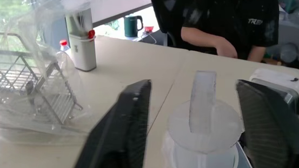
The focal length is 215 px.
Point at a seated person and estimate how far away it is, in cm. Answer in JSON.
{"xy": [238, 11], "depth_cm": 94.6}
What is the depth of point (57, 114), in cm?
36.4
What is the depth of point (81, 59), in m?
0.585
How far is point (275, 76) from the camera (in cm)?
18.6
